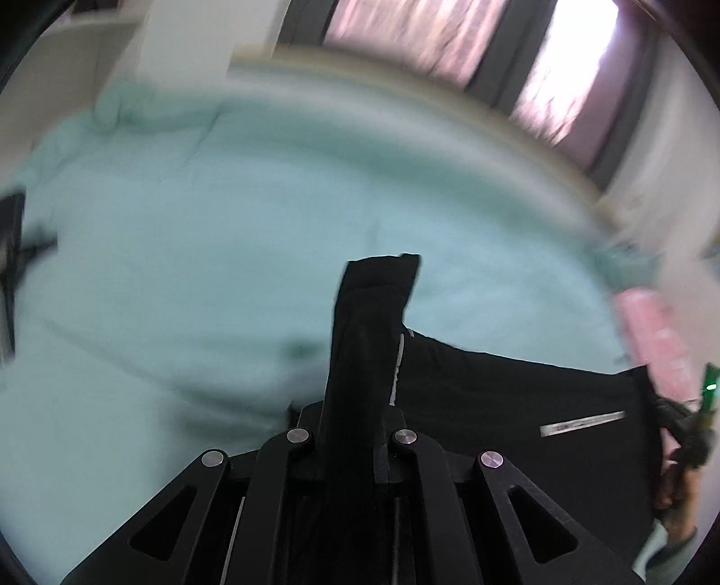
State how much farther from the camera the spot at pixel x=498, y=191 is than the spot at pixel x=290, y=380. In cm, please.
39.3 cm
Less than 10 cm between the lens and the spot at pixel x=119, y=367? (yes/no)
No
how far away is the spot at pixel x=375, y=95 from the camera in this shot
In cm, please.
49.7 cm
Depth of the spot at pixel x=308, y=361 from the viewer (cm)?
23.2 cm
How far off is the spot at pixel x=119, y=367 from the spot at pixel x=290, y=380 (cm)?
14.9 cm
From the camera, how far is the spot at pixel x=211, y=130 (cm)?
43.8 cm
Estimate the camera's range to the spot at pixel x=284, y=91. In cm, please.
48.5 cm
How far is the spot at pixel x=211, y=130 located from the spot at pixel x=498, y=191 (cm)?
69.7 cm
